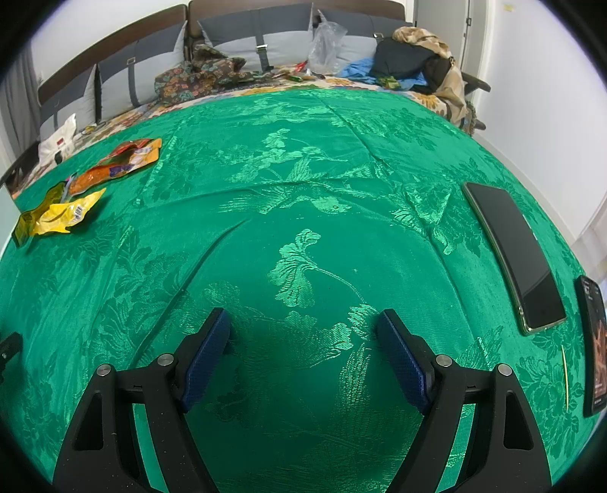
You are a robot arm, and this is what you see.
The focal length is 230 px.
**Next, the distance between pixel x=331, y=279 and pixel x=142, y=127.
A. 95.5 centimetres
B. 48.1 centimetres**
B

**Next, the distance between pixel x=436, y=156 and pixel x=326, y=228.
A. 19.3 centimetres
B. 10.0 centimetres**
A

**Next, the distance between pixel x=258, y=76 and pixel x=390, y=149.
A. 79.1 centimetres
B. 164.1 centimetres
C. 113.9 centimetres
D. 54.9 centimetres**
A

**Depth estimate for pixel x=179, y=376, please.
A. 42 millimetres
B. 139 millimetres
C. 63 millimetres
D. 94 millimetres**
C

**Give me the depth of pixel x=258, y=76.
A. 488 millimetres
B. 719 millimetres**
B

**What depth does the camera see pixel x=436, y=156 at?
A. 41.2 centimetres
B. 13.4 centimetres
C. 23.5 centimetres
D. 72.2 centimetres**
C

